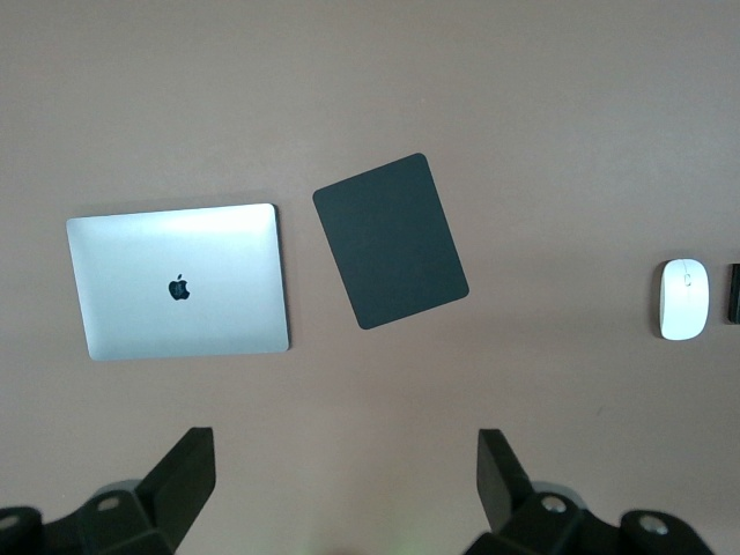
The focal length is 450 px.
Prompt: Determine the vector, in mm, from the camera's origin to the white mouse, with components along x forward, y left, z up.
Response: 592, -415, -2

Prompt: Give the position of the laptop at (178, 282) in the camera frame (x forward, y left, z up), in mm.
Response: 639, 279, 0

